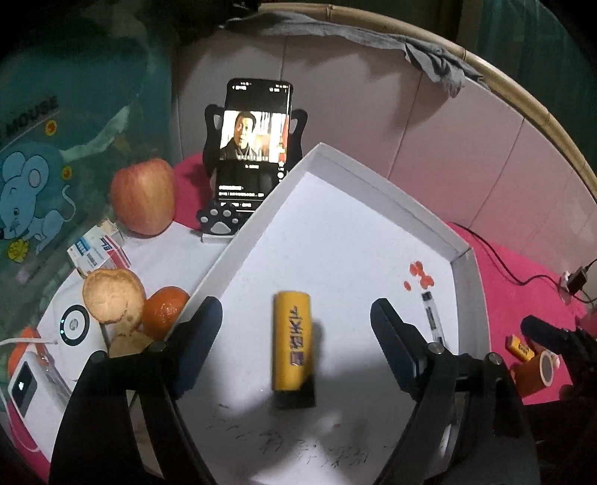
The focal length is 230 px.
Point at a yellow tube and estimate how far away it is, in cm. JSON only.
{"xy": [293, 366], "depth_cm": 12.3}
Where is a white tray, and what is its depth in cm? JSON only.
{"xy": [338, 234], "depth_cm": 22.3}
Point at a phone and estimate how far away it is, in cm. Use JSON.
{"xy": [253, 143], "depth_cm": 22.1}
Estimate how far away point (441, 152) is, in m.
0.285
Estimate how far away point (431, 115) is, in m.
0.253
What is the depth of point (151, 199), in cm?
19.5
